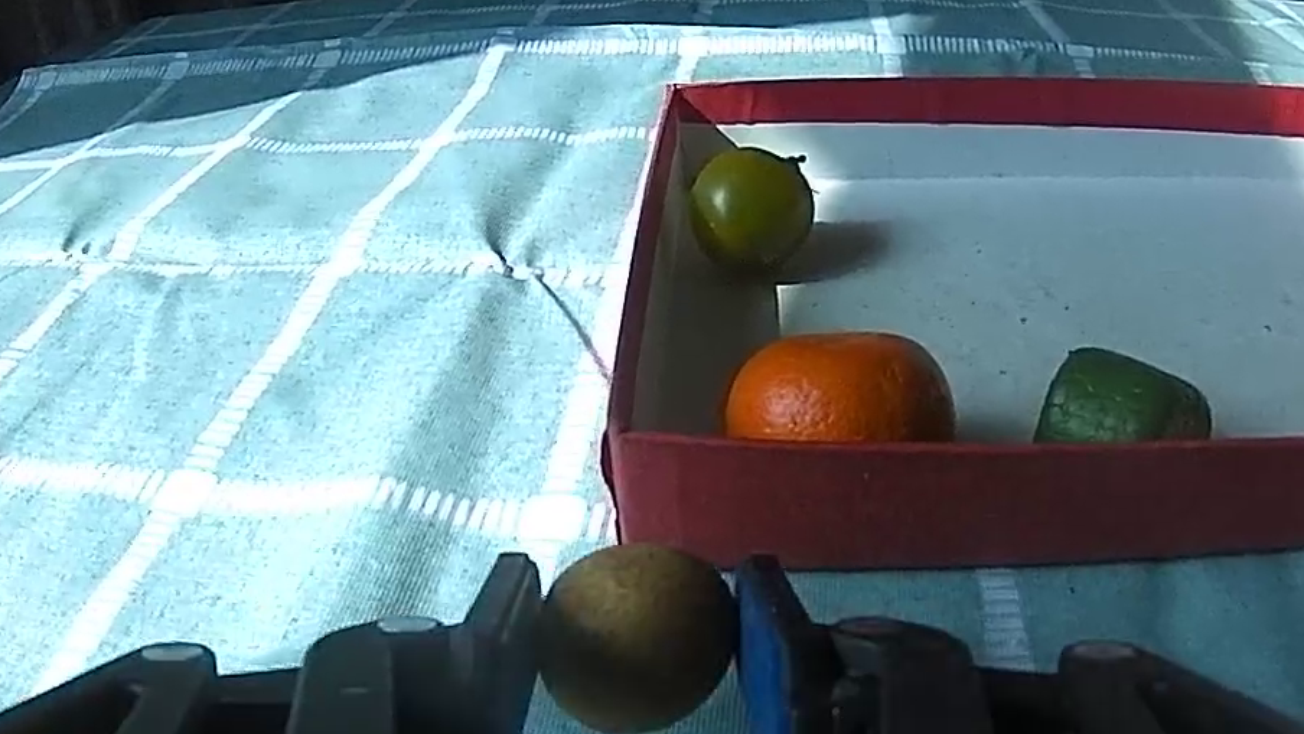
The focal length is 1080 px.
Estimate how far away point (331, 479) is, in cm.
23.1
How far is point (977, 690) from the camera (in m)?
0.09
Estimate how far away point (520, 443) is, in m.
0.24
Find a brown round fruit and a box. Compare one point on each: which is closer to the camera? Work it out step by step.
Brown round fruit: pixel (635, 649), depth ~ 12.8 cm
Box: pixel (1300, 253), depth ~ 29.3 cm
Depths: 12.8 < 29.3
Closer to the camera: brown round fruit
